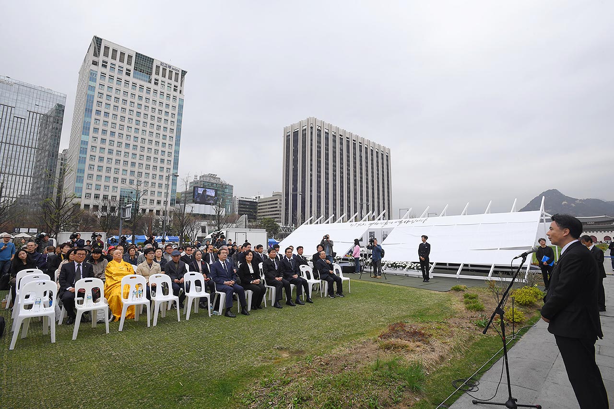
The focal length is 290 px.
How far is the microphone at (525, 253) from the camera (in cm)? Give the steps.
Edge pixels: (513, 259), (538, 247)
True size across the view ~ 25.5 cm
Apparent size = sqrt((538 - 513)**2 + (259 - 247)**2) = 28 px
Depth = focal length * true size / apparent size = 290 * 25.5 / 28 = 264.1 cm
